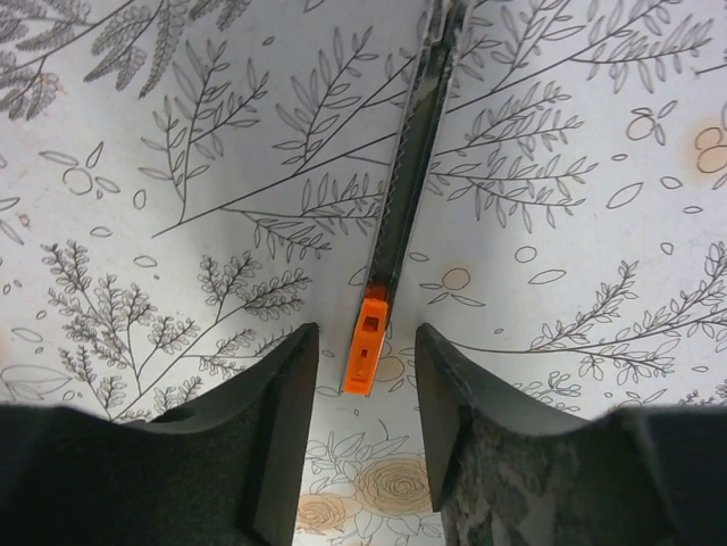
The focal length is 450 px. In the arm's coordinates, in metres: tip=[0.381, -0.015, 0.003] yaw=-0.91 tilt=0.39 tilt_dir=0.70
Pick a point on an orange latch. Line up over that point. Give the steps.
Orange latch: pixel (369, 332)
Where the gripper would land: (365, 333)
Error right in the picture ≈ 0.001 m
Error up in the picture ≈ 0.004 m
Picture right, in the arm's axes = (cos(yaw), sin(yaw)) = (cos(-0.91), sin(-0.91)) = (0.614, -0.790)
Picture up, in the arm's axes = (-sin(yaw), cos(yaw)) = (0.790, 0.614)
Move = error right × picture right + error up × picture up = 0.001 × (0.614, -0.790) + 0.004 × (0.790, 0.614) = (0.004, 0.002) m
Target = tip + move = (0.381, -0.015) + (0.004, 0.002) = (0.385, -0.013) m
Distance to move = √(0.004² + 0.002²) = 0.004 m
Lined up before moving (within 0.02 m)? 0.004 < 0.02, so yes
